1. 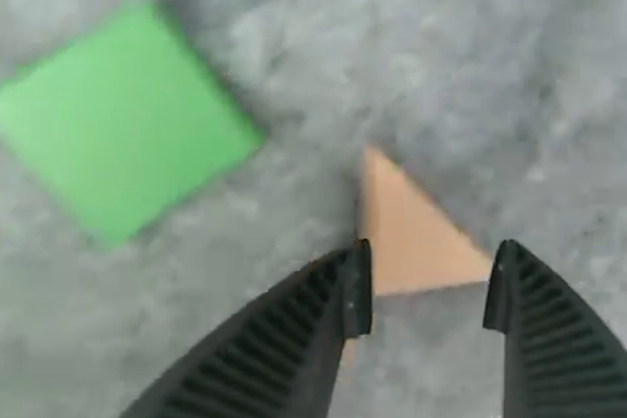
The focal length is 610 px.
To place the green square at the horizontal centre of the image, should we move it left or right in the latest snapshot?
Right
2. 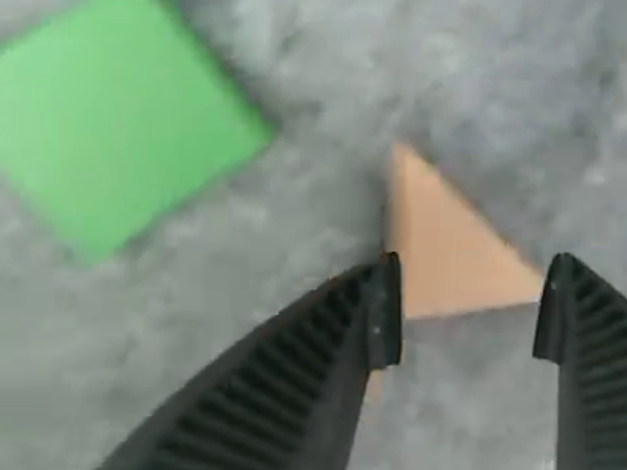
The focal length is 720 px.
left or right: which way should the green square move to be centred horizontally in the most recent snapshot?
Right
